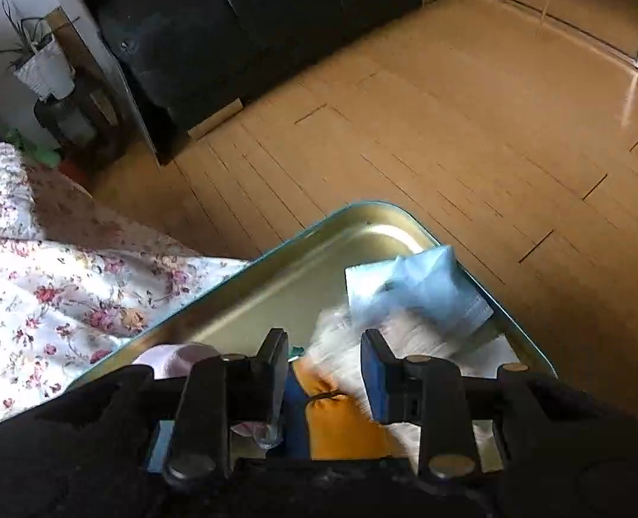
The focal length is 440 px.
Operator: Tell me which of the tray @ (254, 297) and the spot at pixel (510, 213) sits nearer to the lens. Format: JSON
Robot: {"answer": "tray @ (254, 297)"}
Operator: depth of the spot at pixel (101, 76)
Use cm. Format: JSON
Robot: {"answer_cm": 98.3}
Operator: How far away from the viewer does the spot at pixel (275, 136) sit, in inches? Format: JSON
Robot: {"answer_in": 37.1}
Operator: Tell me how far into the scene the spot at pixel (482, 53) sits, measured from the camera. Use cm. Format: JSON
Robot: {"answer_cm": 92.2}
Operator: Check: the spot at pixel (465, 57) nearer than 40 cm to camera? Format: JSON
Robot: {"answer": false}
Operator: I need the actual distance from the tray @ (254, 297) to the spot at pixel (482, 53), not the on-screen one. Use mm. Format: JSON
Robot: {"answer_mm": 915}
